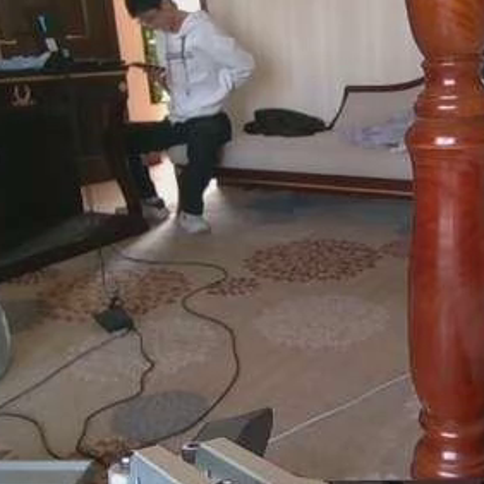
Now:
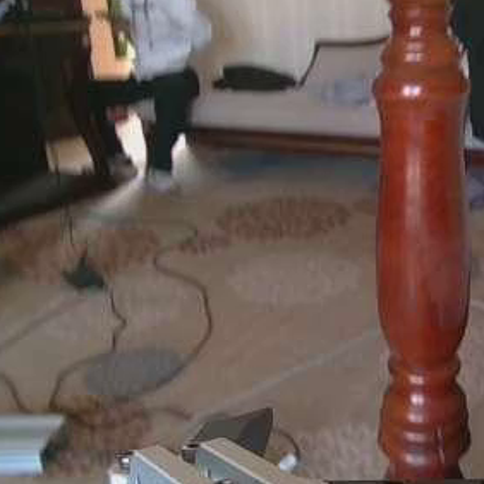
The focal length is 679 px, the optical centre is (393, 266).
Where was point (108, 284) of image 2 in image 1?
[138, 326]
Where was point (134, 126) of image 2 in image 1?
[167, 169]
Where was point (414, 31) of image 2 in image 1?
[448, 82]
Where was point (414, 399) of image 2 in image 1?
[446, 454]
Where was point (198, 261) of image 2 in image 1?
[226, 304]
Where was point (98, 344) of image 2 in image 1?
[126, 386]
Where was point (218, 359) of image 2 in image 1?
[245, 403]
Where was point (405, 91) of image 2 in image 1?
[439, 141]
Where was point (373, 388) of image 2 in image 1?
[402, 436]
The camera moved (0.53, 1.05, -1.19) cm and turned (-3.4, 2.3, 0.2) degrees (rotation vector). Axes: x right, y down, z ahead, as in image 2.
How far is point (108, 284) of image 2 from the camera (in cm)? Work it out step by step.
Same point in image 1: (138, 326)
Lens distortion: small
Corrected for the turn = (138, 326) rotated by (3.4, -2.3, -0.2) degrees = (108, 287)
Disparity in y = 287 − 284 = 3 px, too small to triangulate
Depth ≈ 226.5 cm
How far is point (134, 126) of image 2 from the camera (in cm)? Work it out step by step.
Same point in image 1: (167, 169)
Lens distortion: small
Corrected for the turn = (167, 169) rotated by (3.4, -2.3, -0.2) degrees = (133, 127)
Disparity in x = 133 − 134 = -1 px, too small to triangulate
Depth ≈ 374.1 cm
